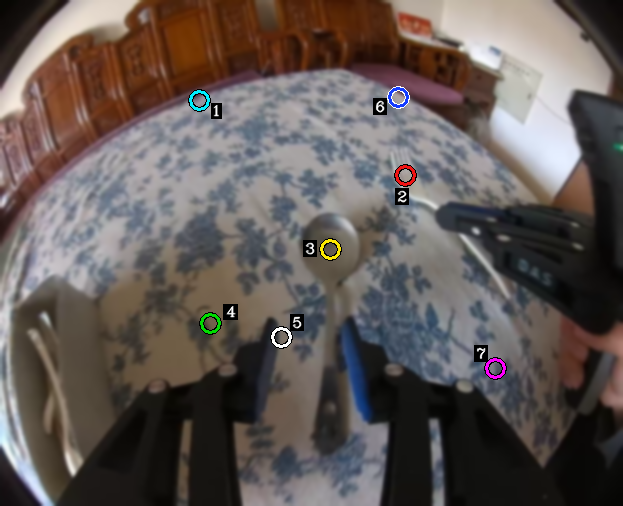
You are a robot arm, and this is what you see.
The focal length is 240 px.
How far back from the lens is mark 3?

0.167 m

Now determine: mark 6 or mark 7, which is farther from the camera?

mark 6

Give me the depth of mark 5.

0.148 m

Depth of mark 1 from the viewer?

0.395 m

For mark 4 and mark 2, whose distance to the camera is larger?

mark 2

